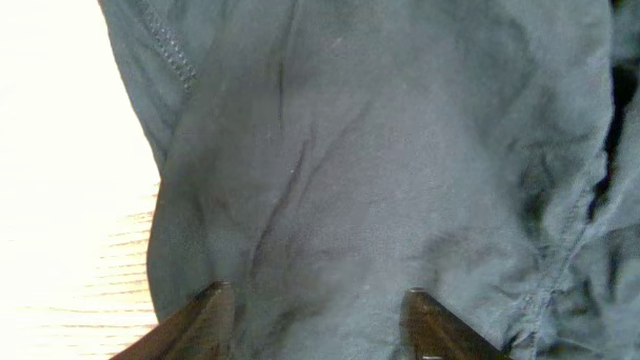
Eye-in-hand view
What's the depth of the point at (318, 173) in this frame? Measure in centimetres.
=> 18.6 centimetres
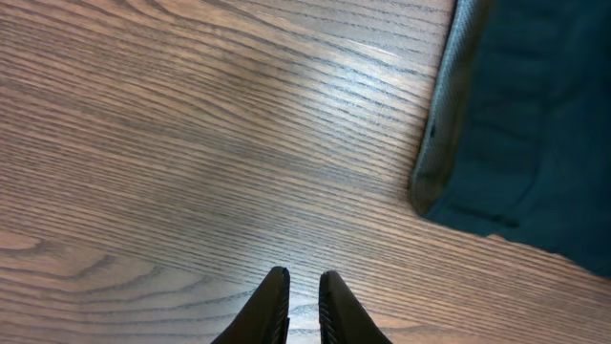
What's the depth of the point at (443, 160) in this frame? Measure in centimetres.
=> 19.2 centimetres
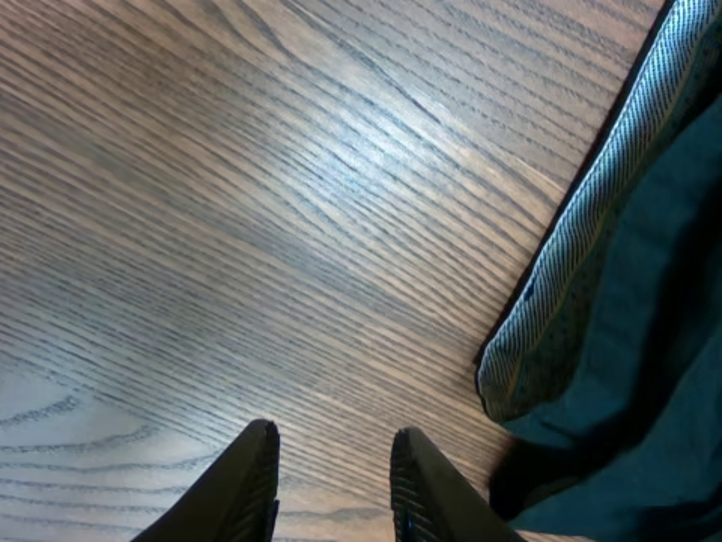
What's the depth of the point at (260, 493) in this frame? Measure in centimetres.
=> 8.5 centimetres
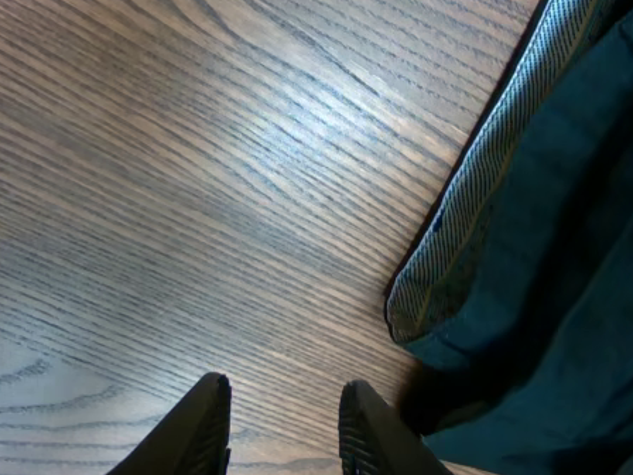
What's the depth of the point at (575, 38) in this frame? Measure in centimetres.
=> 19.5 centimetres
